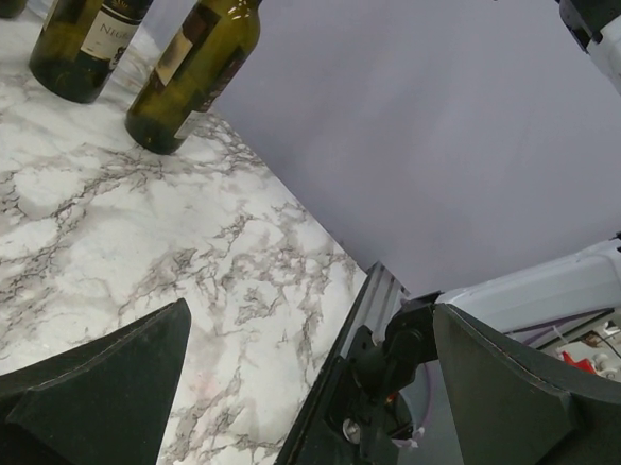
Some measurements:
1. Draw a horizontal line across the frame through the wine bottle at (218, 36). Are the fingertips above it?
No.
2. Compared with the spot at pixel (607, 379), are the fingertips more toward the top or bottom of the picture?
Top.
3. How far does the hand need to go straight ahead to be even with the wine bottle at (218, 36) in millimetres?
Roughly 391 mm.
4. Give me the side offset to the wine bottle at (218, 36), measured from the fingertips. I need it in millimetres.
Left by 113 mm.
